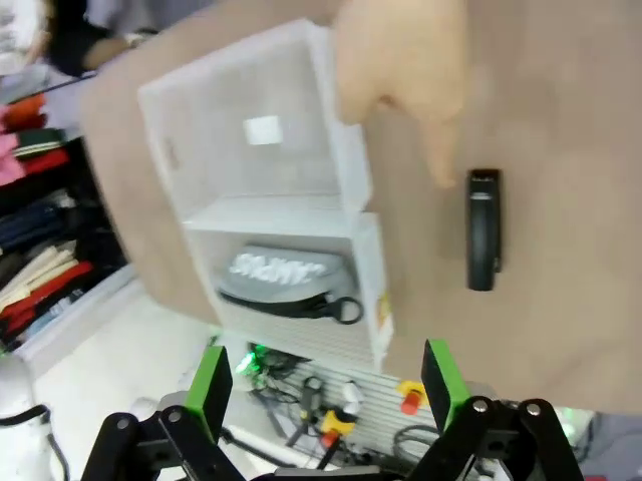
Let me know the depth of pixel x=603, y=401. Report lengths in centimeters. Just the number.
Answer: 37.4
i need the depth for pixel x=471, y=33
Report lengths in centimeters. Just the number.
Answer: 27.1
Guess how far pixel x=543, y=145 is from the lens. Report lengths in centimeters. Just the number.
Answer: 29.0
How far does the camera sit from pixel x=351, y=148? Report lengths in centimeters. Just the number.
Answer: 35.7
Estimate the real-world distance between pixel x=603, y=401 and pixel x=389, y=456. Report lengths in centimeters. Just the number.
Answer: 75.3
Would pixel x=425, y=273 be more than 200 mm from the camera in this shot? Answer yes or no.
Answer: yes
